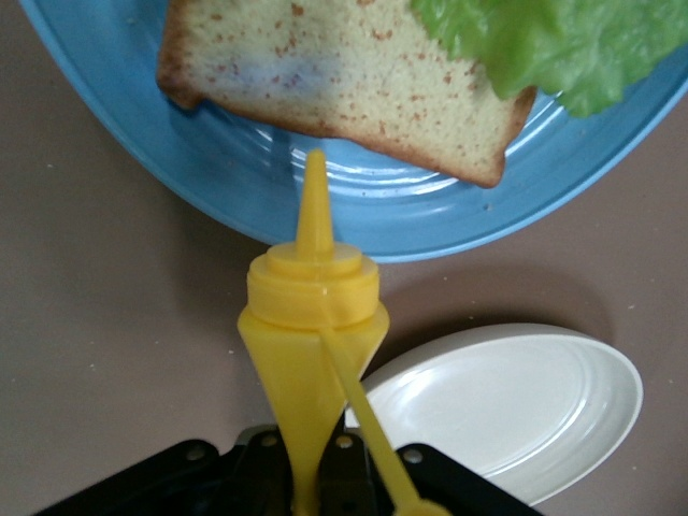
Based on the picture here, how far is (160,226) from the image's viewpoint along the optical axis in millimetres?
165

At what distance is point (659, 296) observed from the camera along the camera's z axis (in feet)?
0.762

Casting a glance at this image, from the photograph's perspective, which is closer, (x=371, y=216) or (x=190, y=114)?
(x=190, y=114)

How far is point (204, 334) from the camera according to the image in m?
0.200

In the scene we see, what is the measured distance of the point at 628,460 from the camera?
348 mm

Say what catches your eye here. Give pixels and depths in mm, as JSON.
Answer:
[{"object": "bottle", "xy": [312, 323], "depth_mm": 114}, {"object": "bread", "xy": [344, 75], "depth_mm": 122}]

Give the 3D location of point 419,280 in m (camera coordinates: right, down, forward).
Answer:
(0.034, 0.009, 0.197)

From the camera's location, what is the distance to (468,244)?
15.7 centimetres

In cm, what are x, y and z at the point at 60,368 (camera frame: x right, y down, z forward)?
(-13.7, 5.2, 19.8)

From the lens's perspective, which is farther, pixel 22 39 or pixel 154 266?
pixel 154 266

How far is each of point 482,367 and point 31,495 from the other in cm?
27.8

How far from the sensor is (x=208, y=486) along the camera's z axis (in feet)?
0.347

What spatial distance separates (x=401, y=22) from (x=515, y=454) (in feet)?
0.959

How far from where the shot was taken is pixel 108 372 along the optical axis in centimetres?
20.3

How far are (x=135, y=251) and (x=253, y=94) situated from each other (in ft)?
0.288

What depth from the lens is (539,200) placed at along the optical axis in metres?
0.154

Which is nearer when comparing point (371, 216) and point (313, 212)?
point (313, 212)

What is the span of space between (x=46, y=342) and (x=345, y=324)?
0.508ft
